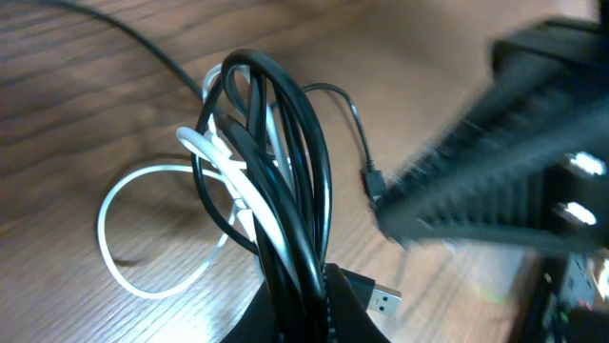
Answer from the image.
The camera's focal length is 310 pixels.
Looking at the spot at (x=514, y=257) and the spot at (x=64, y=150), what sits nearer the lens is the spot at (x=64, y=150).
From where the picture was taken, the spot at (x=397, y=69) is about 32 centimeters away.
In this image, the depth of the spot at (x=377, y=146) is roughly 29 centimeters.
The spot at (x=123, y=306) sits 17 centimeters from the camera.
Of the spot at (x=103, y=276) and the spot at (x=555, y=196), the camera is farther from the spot at (x=103, y=276).
The distance of the spot at (x=555, y=196) from the spot at (x=123, y=306) is about 20 centimeters.
